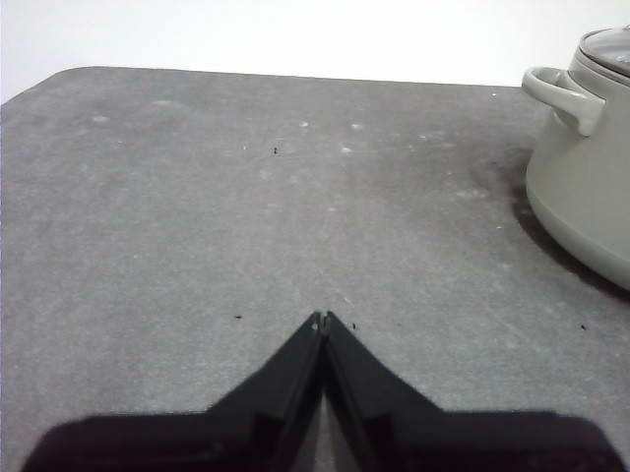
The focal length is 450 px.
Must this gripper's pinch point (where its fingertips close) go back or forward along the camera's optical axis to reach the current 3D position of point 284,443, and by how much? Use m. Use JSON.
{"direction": "back", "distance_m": 0.058}

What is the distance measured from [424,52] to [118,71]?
0.467 m

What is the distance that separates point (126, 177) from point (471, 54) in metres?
0.544

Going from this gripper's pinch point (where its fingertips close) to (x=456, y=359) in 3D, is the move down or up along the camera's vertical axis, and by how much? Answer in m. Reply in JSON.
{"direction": "down", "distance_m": 0.045}

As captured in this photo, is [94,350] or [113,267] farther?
[113,267]

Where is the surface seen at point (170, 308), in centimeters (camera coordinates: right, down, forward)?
(-9.6, 4.5, 28.3)

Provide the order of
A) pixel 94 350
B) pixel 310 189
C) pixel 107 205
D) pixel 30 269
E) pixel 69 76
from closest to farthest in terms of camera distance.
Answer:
1. pixel 94 350
2. pixel 30 269
3. pixel 107 205
4. pixel 310 189
5. pixel 69 76

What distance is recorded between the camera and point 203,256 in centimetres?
32.6

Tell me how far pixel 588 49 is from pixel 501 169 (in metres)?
0.173

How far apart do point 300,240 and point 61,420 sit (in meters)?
0.191

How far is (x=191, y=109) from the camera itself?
56.3 centimetres

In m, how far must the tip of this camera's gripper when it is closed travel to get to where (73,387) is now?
0.172

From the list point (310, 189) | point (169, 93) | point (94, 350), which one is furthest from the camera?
point (169, 93)

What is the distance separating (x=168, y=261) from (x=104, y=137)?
0.240 metres

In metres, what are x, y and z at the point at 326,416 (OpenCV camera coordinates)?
(0.002, 0.093, 0.231)

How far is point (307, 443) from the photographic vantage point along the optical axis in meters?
0.098

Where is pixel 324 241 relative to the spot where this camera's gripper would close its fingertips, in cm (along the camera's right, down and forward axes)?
(0.2, -2.3, 21.6)

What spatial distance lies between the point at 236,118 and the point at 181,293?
31.3 centimetres

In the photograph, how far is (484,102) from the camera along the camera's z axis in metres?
0.638

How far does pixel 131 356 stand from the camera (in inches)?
9.91

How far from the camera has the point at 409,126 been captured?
21.83 inches

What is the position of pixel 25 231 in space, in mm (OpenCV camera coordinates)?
(-225, -4, 340)

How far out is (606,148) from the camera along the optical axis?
0.922ft

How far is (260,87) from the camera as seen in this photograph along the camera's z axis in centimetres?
65.4

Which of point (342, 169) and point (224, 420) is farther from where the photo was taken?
point (342, 169)

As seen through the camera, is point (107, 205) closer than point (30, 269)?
No

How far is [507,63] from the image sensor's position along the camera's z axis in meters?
0.700
